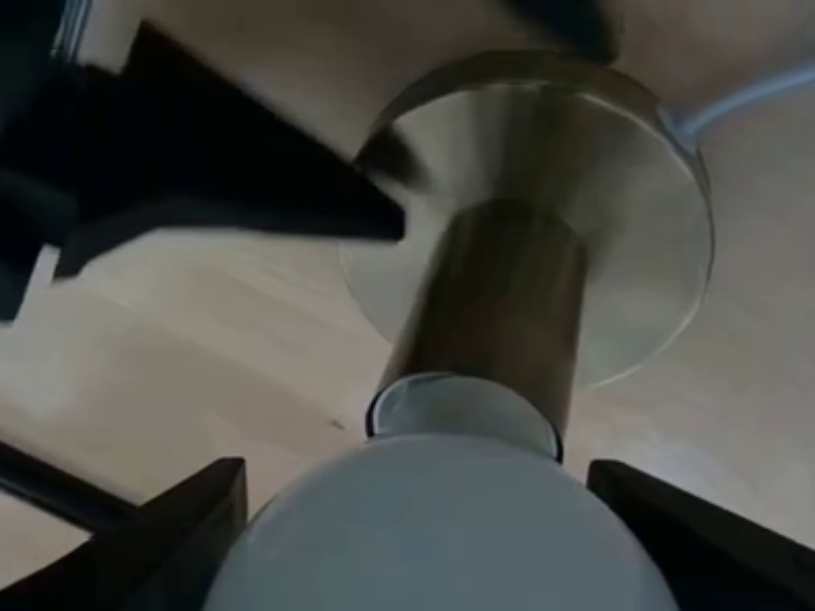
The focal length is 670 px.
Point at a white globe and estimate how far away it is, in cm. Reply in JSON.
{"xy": [440, 609], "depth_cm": 6.3}
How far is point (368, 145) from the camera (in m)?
0.178
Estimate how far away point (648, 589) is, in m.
0.073
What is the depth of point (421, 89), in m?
0.170
